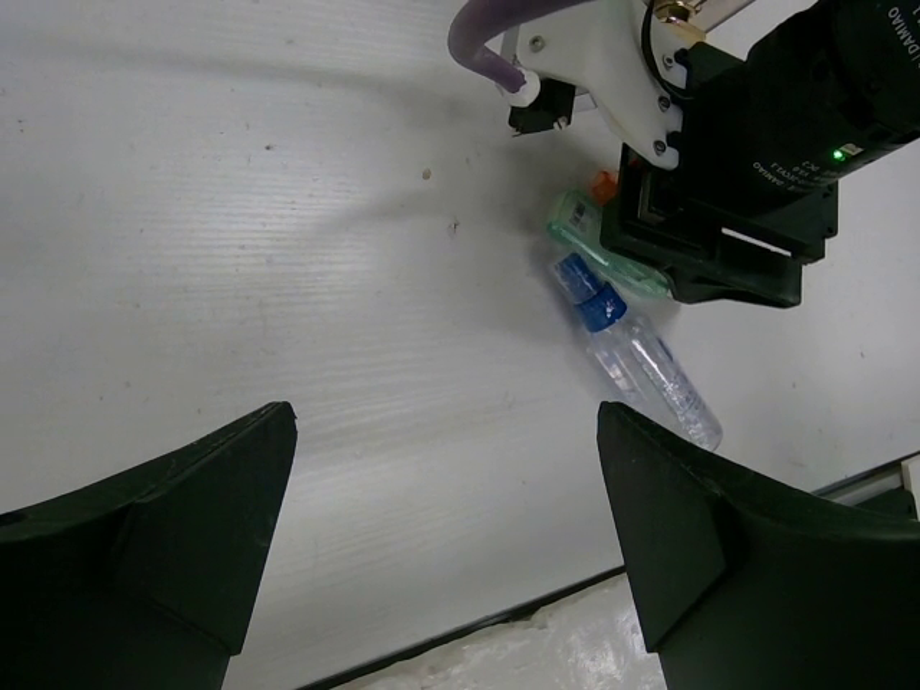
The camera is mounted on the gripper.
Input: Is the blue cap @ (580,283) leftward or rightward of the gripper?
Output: Right
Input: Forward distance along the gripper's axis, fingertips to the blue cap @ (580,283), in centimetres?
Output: 11.7cm
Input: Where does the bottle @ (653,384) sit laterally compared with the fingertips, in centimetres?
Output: Right: 10.1cm
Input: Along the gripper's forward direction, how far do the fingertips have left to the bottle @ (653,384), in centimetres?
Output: 8.2cm
